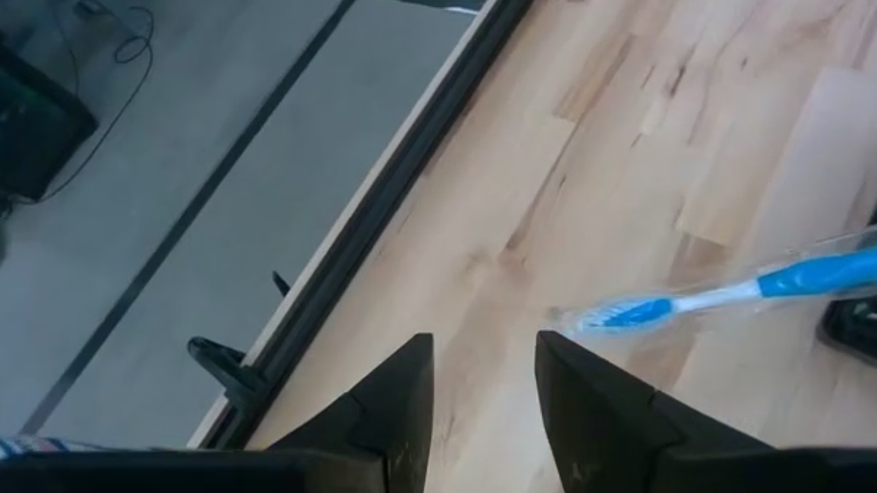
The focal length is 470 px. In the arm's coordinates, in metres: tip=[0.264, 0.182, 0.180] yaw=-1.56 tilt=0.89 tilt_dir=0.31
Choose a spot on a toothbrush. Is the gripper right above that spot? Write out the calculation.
Toothbrush: at (826, 274)
Going straight down, the gripper lands at: (578, 444)
Gap right in the picture ≈ 0.099 m
Gap up in the picture ≈ 0.037 m
Picture right, in the arm's axes = (cos(yaw), sin(yaw)) = (cos(-1.56), sin(-1.56)) = (0.011, -1.000)
Picture up, in the arm's axes = (-sin(yaw), cos(yaw)) = (1.000, 0.011)
Move = gap right · picture right + gap up · picture up = 0.099 · (0.011, -1.000) + 0.037 · (1.000, 0.011) = (0.038, -0.099) m
New position = tip + move = (0.264, 0.182) + (0.038, -0.099) = (0.302, 0.083) m
Length of the move = √(0.038² + (-0.099)²) = 0.106 m
Lined up (within 0.02 m)? 0.106 ≥ 0.02, so no
